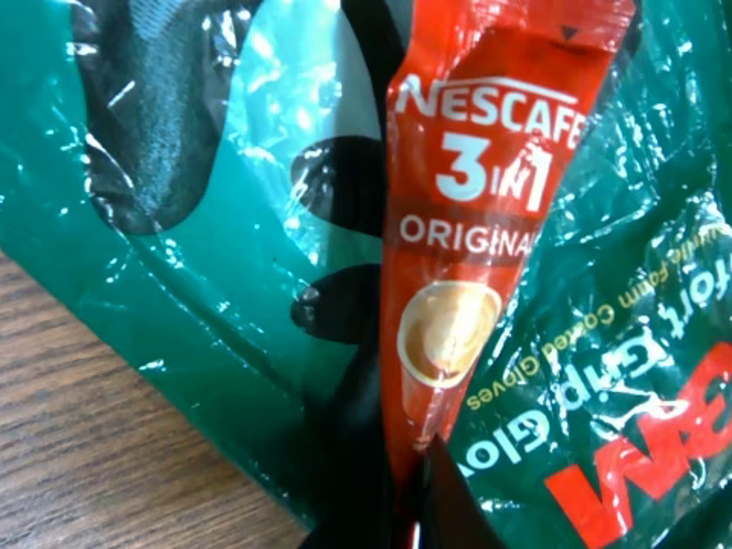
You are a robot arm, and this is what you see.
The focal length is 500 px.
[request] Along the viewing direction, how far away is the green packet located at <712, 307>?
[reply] Roughly 11.2 cm from the viewpoint.
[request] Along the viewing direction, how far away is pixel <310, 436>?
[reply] Roughly 8.9 cm from the viewpoint.
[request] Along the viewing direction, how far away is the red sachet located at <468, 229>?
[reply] Roughly 7.5 cm from the viewpoint.
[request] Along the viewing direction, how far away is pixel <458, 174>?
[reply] Roughly 7.4 cm from the viewpoint.
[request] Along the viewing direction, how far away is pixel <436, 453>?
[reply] Roughly 7.8 cm from the viewpoint.
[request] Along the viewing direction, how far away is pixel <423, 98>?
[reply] Roughly 7.4 cm from the viewpoint.
